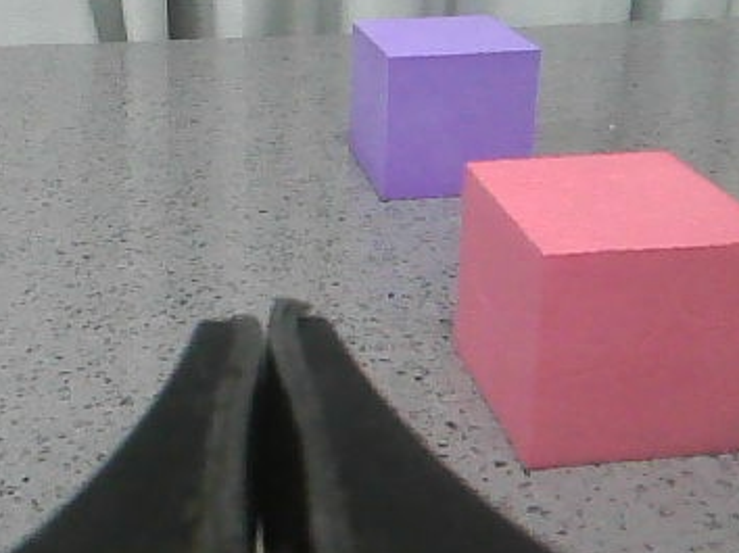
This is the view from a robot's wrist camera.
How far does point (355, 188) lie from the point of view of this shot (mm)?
About 419 millimeters.
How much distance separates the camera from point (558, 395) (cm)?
25.7 centimeters.
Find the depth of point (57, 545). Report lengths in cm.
Close to 7.2 centimeters.
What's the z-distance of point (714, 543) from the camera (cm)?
Depth: 24.7 centimeters.
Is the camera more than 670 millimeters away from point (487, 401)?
No.
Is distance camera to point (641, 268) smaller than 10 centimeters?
No.
